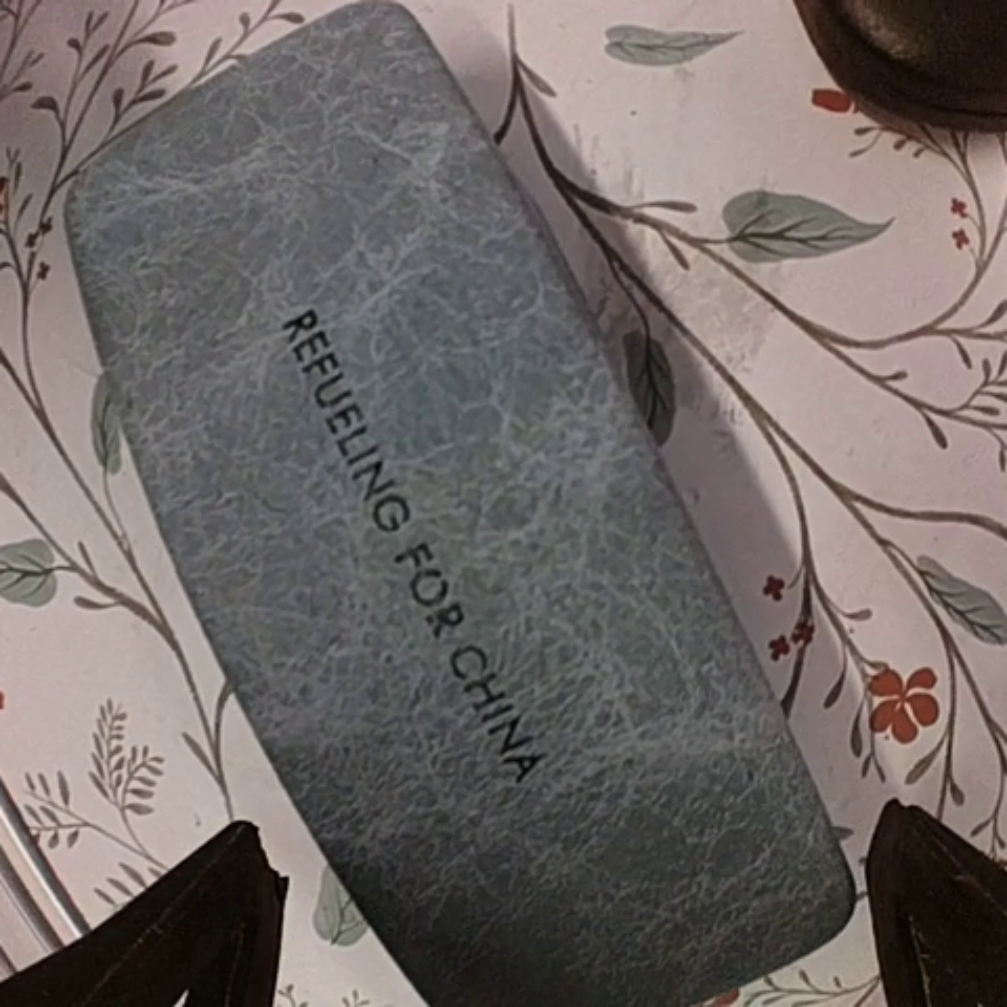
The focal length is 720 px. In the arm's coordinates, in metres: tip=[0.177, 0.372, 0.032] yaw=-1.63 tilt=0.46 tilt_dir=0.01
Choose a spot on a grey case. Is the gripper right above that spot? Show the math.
Grey case: pixel (458, 596)
Going straight down, the gripper lands at: (575, 865)
Error right in the image ≈ -0.013 m
Error up in the image ≈ 0.041 m
Image right, in the arm's axes = (cos(yaw), sin(yaw)) = (cos(-1.63), sin(-1.63)) = (-0.059, -0.998)
Image up, in the arm's axes = (-sin(yaw), cos(yaw)) = (0.998, -0.059)
Move = error right × image right + error up × image up = -0.013 × (-0.059, -0.998) + 0.041 × (0.998, -0.059) = (0.042, 0.011) m
New position = tip + move = (0.177, 0.372) + (0.042, 0.011) = (0.219, 0.383) m
Length of the move = √(0.042² + 0.011²) = 0.043 m
Lined up (within 0.02 m)? 0.043 ≥ 0.02, so no
